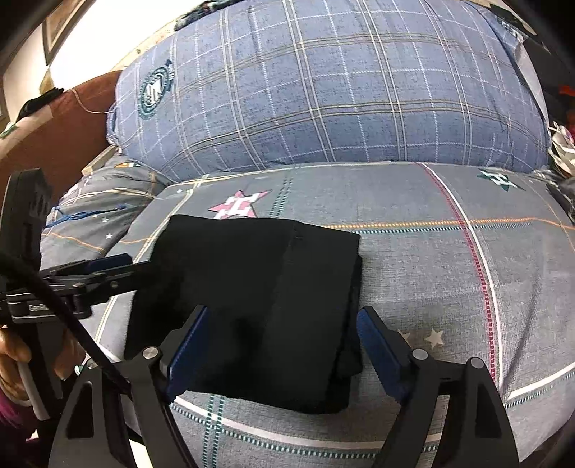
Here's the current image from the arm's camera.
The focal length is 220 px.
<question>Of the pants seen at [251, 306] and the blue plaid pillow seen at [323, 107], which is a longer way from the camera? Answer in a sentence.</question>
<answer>The blue plaid pillow sits farther back.</answer>
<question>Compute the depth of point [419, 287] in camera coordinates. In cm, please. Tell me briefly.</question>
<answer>About 16.9 centimetres.</answer>
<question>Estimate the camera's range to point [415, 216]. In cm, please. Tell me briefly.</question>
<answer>About 22.6 centimetres.</answer>
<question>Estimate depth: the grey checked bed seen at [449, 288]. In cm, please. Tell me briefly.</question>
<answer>Looks like 15.7 centimetres.</answer>
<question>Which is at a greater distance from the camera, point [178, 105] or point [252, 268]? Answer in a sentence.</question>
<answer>Point [178, 105], it's more distant.</answer>
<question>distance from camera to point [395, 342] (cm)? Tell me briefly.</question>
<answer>7.8 centimetres from the camera.</answer>
